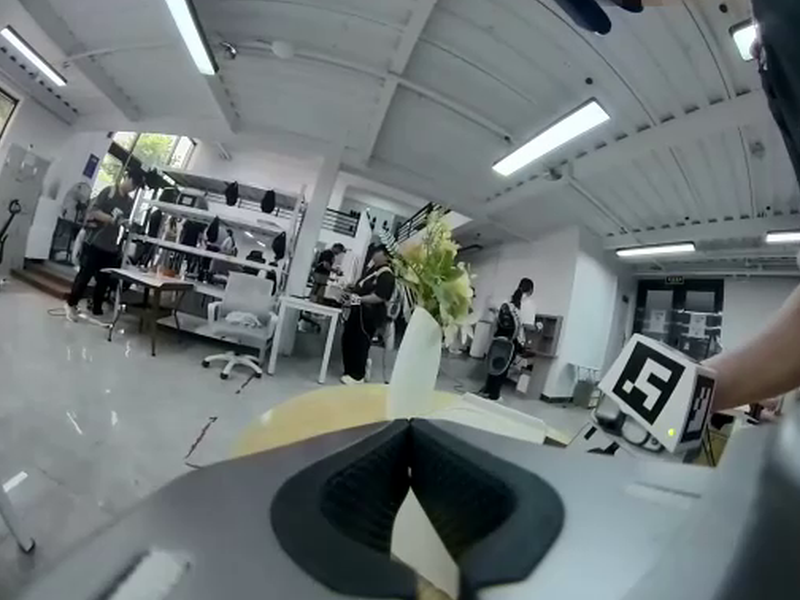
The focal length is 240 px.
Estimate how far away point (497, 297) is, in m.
4.839
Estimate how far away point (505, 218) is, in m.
4.052
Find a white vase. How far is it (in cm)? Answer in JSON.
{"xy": [413, 370], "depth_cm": 37.1}
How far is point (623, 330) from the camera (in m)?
4.086
